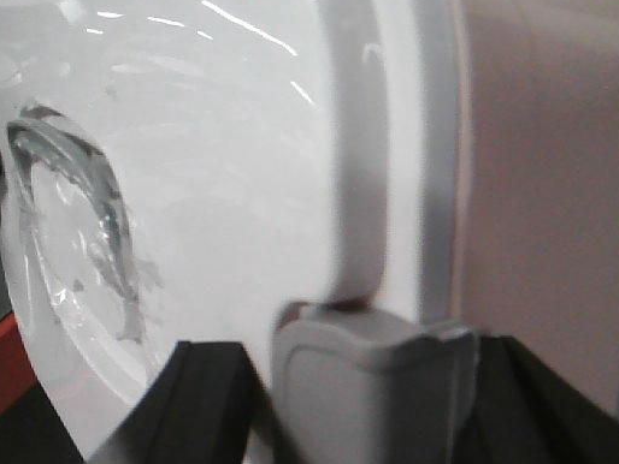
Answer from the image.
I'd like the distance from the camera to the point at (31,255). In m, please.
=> Somewhere near 0.253 meters.
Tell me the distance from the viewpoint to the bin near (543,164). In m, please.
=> Maybe 0.104 meters.
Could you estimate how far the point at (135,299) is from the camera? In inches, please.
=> Maybe 6.8 inches.
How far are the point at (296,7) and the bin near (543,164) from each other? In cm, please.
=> Around 5.0 centimeters.
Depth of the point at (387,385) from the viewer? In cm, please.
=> Looks like 8.3 centimeters.
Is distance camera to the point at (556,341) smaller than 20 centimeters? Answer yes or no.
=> yes
